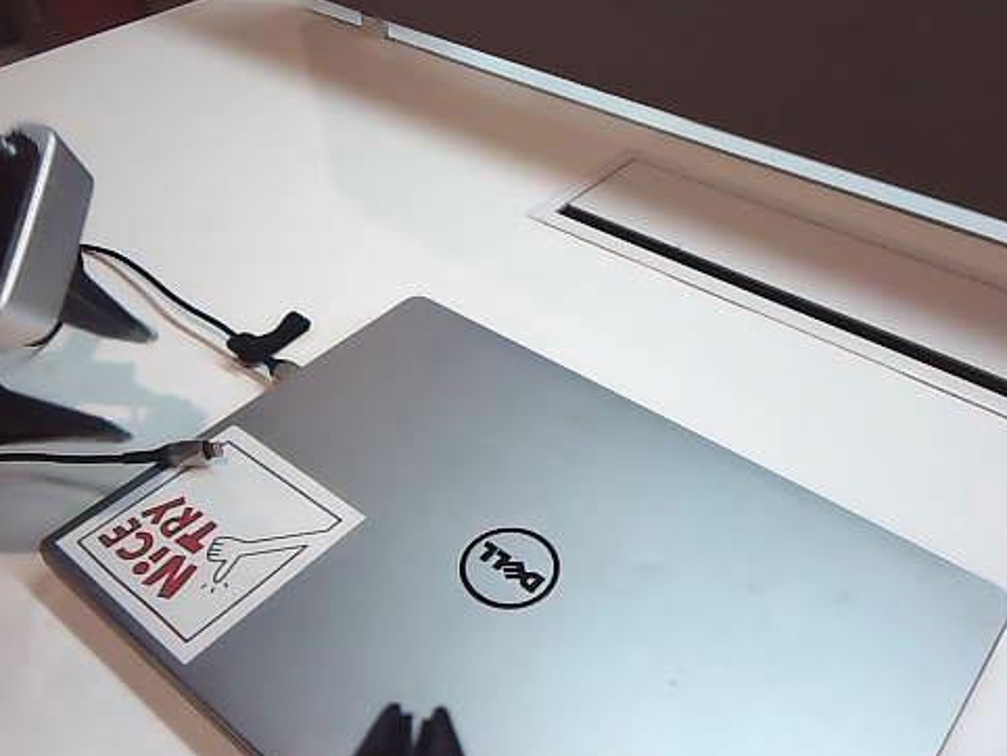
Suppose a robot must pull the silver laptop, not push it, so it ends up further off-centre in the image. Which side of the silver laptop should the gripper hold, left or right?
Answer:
Right.
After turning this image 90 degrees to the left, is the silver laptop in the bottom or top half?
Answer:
Top.
